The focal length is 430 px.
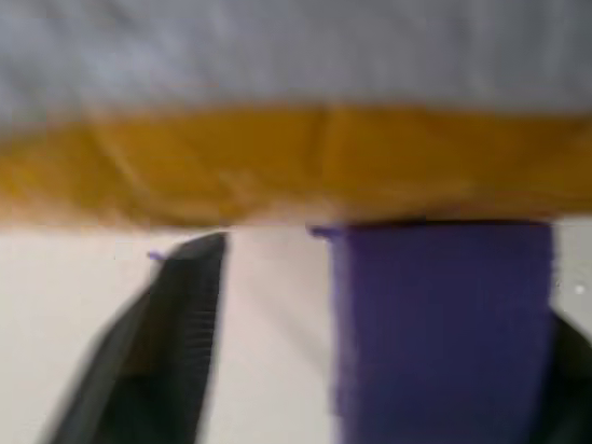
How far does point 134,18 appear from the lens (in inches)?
2.50

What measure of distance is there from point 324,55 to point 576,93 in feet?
0.120

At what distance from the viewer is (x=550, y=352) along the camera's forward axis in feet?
0.206

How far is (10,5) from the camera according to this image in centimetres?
6.7

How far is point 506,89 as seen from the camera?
0.061 meters

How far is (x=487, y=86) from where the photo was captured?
2.39 inches

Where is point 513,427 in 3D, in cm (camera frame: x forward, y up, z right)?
(6.2, -3.0, 3.1)

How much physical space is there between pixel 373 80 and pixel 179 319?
4.9 centimetres

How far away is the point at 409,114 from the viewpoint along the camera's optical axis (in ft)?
0.205

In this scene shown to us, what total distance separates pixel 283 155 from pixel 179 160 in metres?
0.019

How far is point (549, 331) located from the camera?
6.3 centimetres

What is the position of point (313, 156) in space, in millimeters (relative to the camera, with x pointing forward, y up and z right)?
(67, 10, 3)

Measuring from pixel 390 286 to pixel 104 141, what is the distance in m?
0.055

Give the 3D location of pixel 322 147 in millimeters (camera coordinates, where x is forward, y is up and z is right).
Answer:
(66, 12, 4)

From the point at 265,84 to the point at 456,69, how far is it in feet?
0.091

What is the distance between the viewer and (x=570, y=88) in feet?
0.199

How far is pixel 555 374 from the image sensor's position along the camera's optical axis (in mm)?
63
